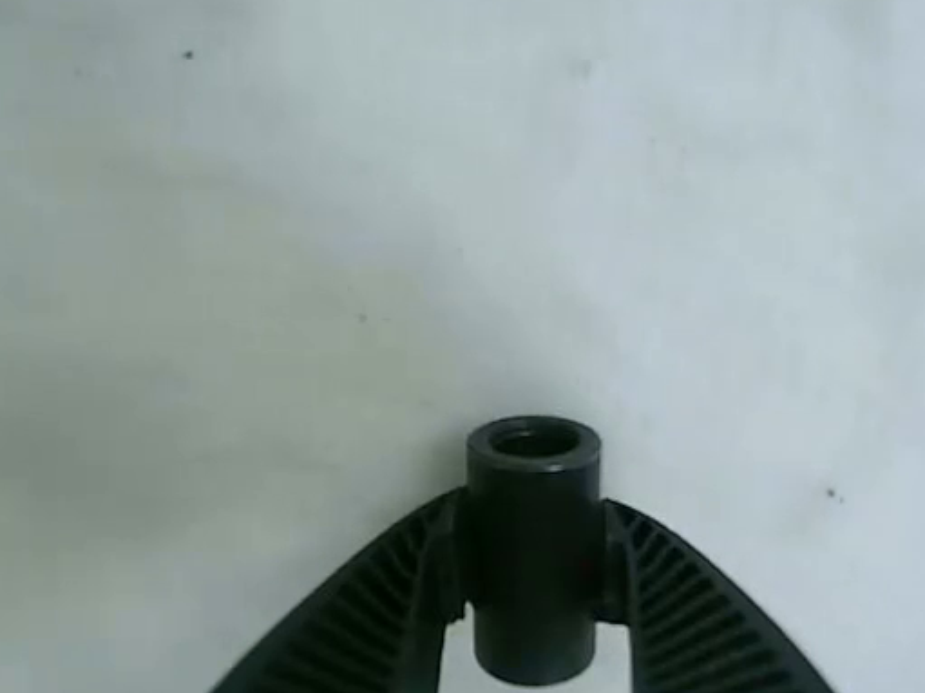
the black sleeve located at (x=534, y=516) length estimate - 0.04 meters
